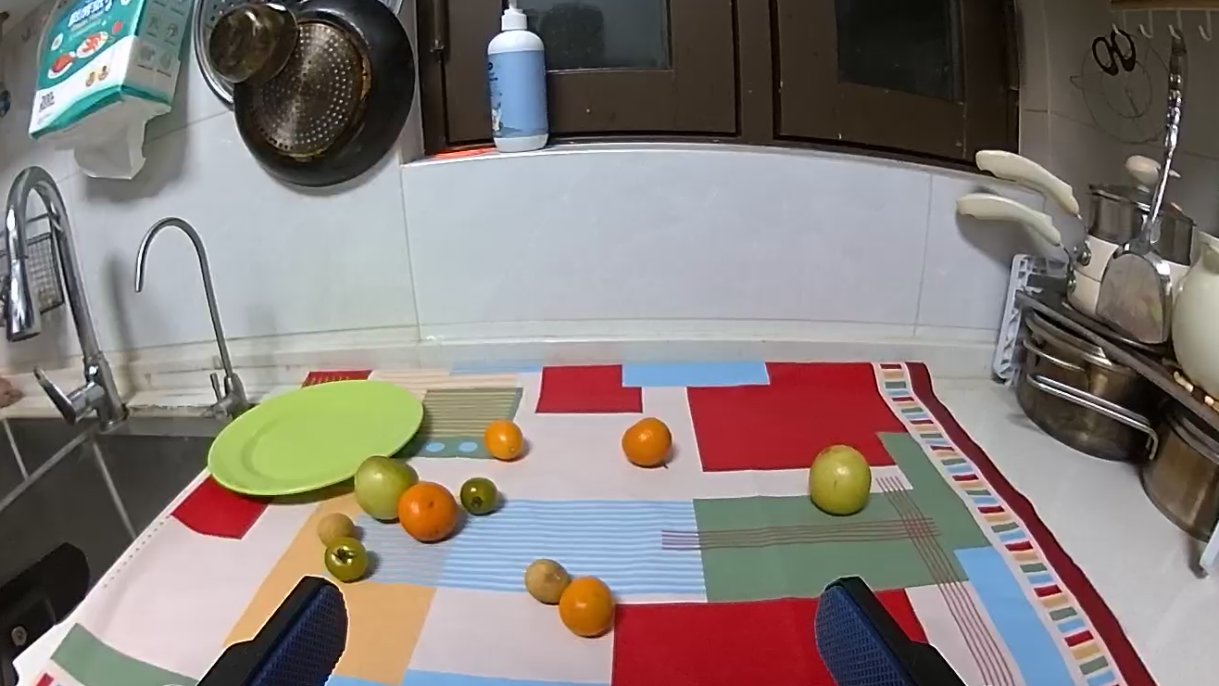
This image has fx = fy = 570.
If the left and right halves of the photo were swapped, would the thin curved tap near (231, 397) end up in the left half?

no

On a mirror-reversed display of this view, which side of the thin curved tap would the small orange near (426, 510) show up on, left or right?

left

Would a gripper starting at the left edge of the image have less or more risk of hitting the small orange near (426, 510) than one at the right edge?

more

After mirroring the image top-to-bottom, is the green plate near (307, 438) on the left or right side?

left

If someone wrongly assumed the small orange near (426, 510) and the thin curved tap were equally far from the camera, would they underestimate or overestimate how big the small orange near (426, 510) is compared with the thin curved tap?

overestimate

